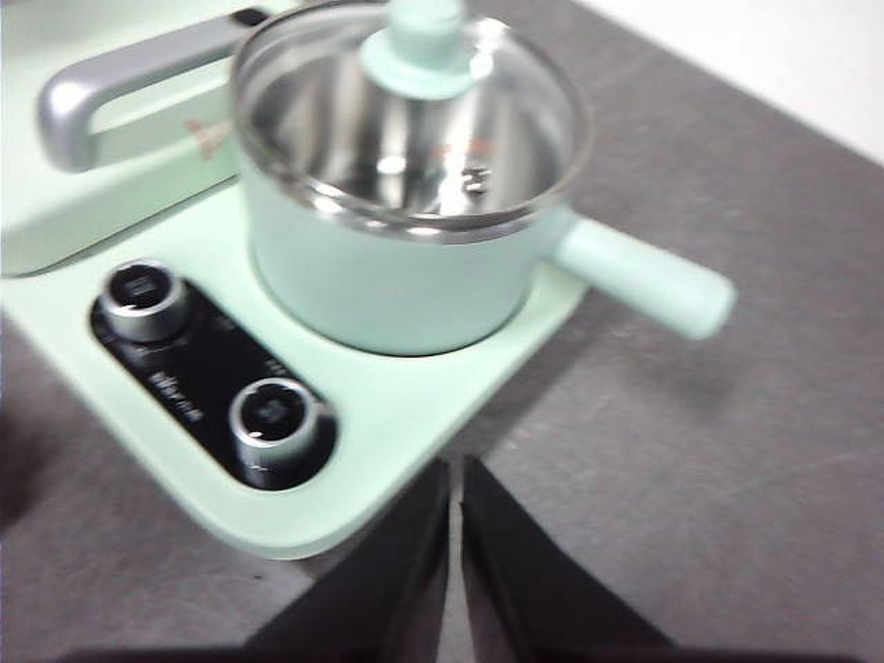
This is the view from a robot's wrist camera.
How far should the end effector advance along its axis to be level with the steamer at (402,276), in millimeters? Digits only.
138
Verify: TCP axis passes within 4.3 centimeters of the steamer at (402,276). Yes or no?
Yes.
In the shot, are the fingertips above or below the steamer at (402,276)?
Below.
